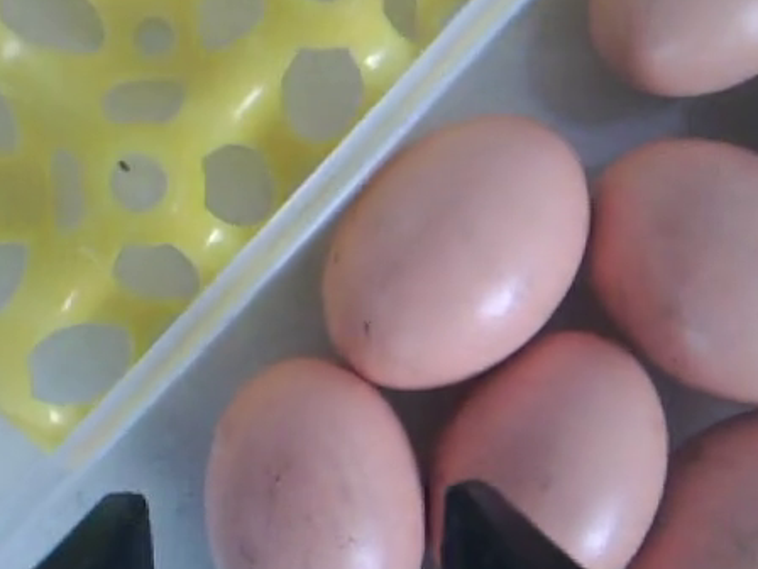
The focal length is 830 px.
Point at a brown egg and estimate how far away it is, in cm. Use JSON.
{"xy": [564, 430], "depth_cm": 15.1}
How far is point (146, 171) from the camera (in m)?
0.148
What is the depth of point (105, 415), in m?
0.162
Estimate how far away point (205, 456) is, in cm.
19.4
